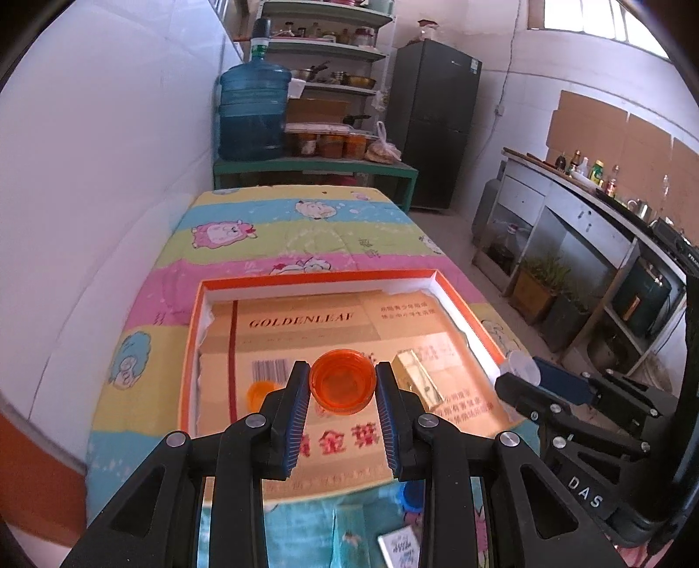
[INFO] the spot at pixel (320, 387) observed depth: 11.9 cm
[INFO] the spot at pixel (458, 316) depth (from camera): 31.1 cm
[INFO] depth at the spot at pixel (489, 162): 176.9 cm
